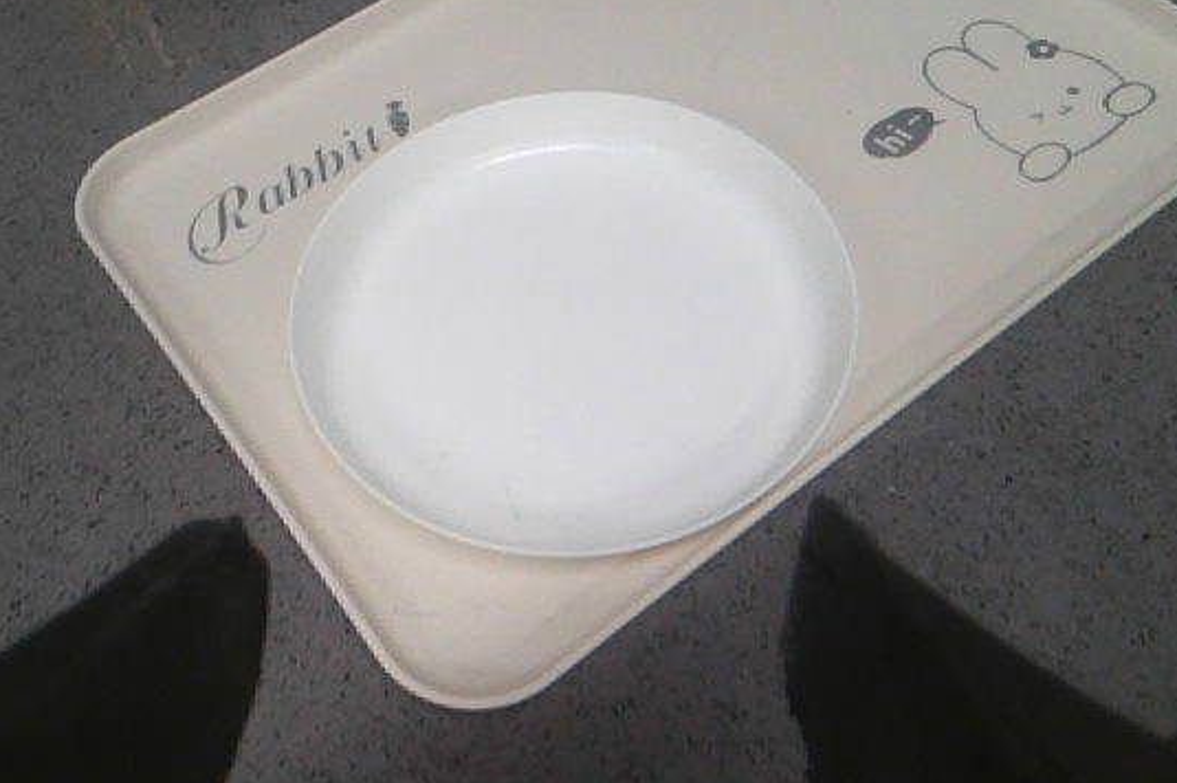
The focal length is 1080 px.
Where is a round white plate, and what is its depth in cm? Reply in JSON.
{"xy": [575, 309], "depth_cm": 36.8}
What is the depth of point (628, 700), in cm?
30.1
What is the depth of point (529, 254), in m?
0.382
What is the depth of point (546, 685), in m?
0.301
